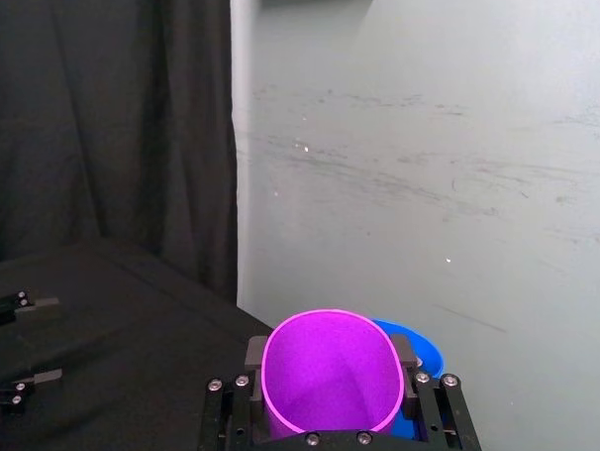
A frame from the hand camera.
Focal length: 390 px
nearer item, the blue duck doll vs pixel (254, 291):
No blue duck doll visible
pixel (507, 330)-pixel (268, 11) closer to camera:
Pixel (507, 330)
